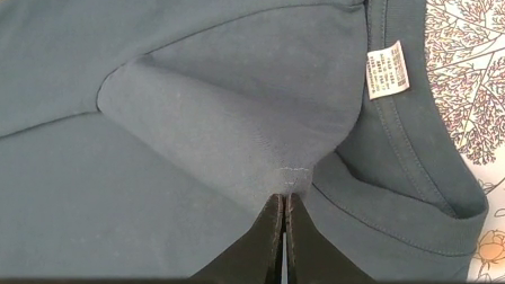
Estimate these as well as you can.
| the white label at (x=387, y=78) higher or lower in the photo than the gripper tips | higher |
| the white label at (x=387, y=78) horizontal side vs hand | right |
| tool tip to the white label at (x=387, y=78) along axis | 104 mm |
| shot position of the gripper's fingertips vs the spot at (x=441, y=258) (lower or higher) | higher |
